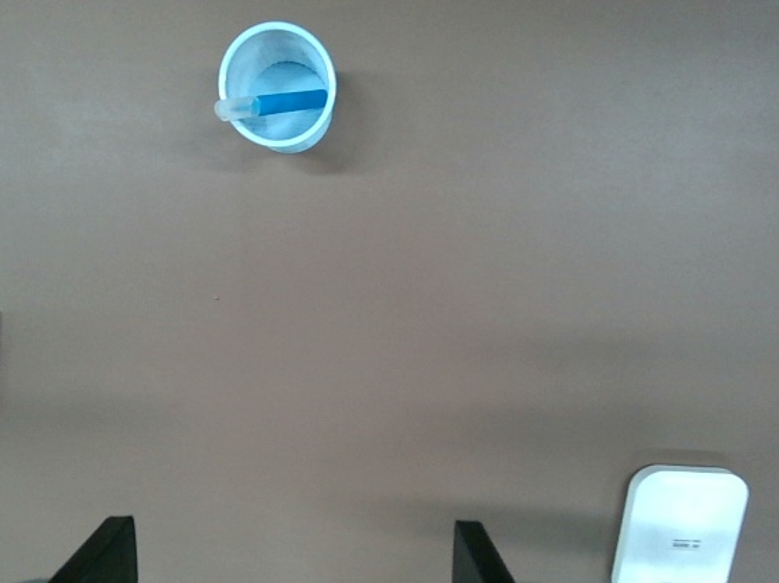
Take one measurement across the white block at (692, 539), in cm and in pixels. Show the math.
Real span ≈ 12.3 cm
Opposite edges: (619, 526), (734, 548)
Span in the image = √((734 - 619)² + (548 - 526)²) = 117 px
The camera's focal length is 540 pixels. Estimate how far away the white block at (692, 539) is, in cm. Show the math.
Distance = focal length · real span / span in the image = 540 · 12.3 / 117 = 56.8 cm
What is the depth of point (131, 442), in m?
0.588
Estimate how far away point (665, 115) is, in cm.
49.6
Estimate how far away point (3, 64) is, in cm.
50.4
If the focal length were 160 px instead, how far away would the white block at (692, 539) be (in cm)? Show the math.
Distance = focal length · real span / span in the image = 160 · 12.3 / 117 = 16.8 cm
